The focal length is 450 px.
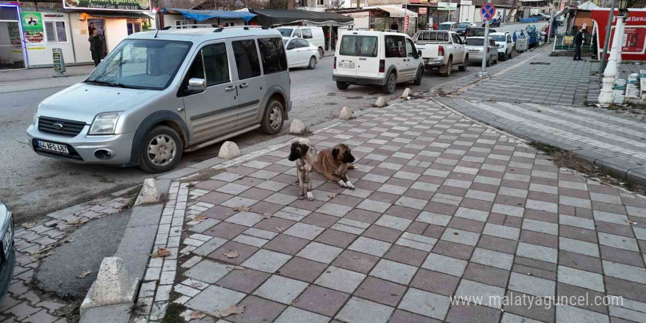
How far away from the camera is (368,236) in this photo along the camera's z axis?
4602mm

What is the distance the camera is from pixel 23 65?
2153 centimetres

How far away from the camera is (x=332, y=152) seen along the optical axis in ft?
19.6

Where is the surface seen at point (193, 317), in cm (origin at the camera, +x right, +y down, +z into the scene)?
(-94, 113, 331)

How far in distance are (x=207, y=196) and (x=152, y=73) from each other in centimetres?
251

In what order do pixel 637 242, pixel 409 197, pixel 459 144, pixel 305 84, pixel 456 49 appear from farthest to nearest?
pixel 456 49 > pixel 305 84 > pixel 459 144 > pixel 409 197 > pixel 637 242

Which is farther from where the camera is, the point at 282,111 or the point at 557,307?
the point at 282,111

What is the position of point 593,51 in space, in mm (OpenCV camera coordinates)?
(16428, -6665, 27625)

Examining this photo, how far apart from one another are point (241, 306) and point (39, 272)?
200 cm

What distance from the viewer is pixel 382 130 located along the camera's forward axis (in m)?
9.27

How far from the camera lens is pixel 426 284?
374 cm

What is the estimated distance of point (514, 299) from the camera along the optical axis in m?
3.55

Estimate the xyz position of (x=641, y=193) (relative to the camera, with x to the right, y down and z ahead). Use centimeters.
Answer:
(417, 42, 596)

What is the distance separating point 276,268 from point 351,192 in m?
2.08

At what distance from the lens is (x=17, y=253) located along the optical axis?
4.35 m

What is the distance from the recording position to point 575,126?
31.9ft

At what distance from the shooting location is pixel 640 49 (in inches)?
870

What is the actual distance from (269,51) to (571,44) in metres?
28.8

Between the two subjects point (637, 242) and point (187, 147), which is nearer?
point (637, 242)

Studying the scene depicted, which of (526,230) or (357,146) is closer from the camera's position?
(526,230)

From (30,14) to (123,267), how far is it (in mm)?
22705

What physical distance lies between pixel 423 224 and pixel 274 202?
1763 mm

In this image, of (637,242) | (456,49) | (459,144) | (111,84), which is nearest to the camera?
(637,242)
